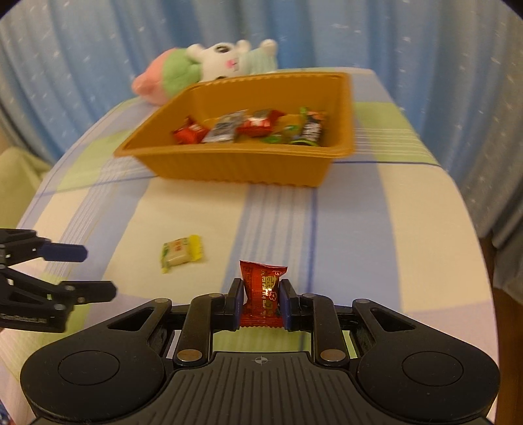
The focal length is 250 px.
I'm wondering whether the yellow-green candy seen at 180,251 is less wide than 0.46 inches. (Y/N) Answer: N.
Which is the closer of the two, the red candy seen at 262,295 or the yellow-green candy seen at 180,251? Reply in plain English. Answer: The red candy, it seems.
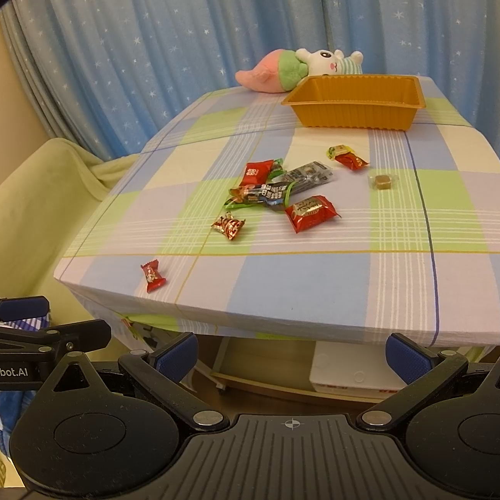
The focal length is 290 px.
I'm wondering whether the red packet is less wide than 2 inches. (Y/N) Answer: Y.
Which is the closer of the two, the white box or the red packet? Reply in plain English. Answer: The red packet, it seems.
